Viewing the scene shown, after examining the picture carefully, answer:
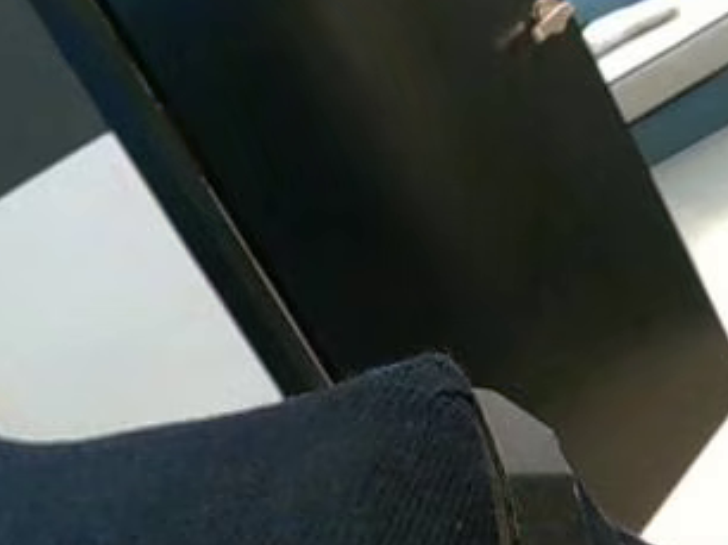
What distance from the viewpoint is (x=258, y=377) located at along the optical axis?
42.50 inches

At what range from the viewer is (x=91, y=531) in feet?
0.30

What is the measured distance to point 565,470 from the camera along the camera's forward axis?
0.08 meters

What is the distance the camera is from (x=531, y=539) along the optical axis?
7.3 cm

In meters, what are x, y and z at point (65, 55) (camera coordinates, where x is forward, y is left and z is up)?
(0.950, 0.293, 0.213)

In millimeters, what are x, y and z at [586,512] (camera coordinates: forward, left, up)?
(77, -18, -19)

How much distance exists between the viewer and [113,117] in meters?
0.98

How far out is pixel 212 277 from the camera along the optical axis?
107.3 cm

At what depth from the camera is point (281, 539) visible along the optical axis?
7.4 centimetres

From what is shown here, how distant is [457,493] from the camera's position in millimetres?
74

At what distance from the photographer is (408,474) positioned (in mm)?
75
